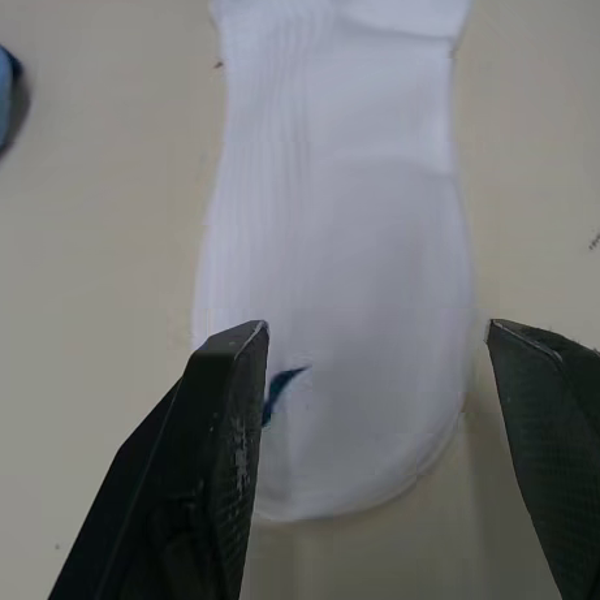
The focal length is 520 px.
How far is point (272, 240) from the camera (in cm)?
16.3
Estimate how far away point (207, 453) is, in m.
0.06
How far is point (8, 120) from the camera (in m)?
0.22
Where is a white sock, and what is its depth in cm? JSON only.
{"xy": [335, 242], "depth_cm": 15.8}
